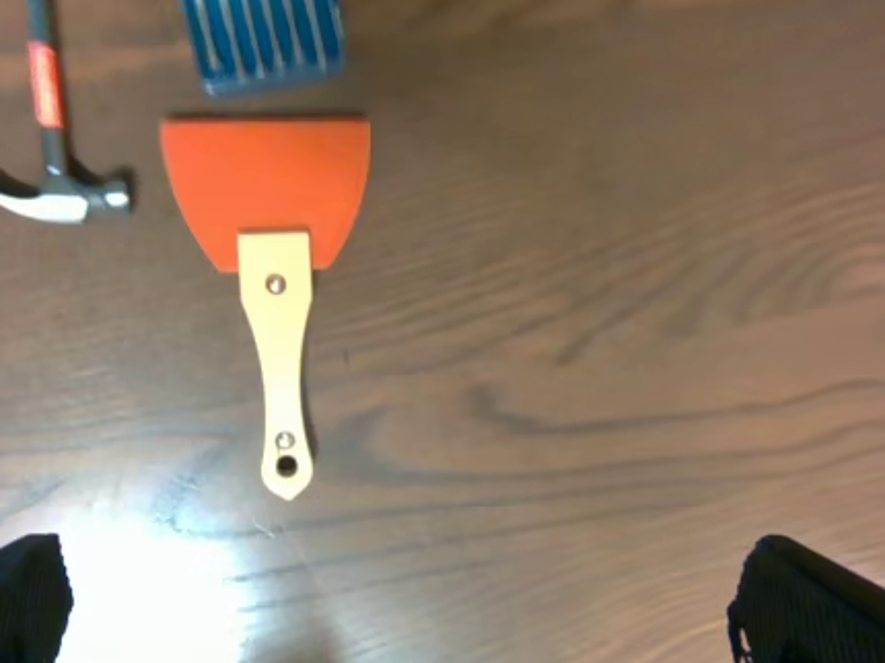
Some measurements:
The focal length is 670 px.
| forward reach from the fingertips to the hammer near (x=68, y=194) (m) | 0.229 |
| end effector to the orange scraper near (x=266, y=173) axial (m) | 0.246 |
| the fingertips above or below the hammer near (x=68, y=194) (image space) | below |
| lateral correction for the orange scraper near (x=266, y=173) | left |
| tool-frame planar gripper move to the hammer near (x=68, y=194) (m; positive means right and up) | (-0.142, 0.009) |
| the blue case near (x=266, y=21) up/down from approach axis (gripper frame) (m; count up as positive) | 0.081 |
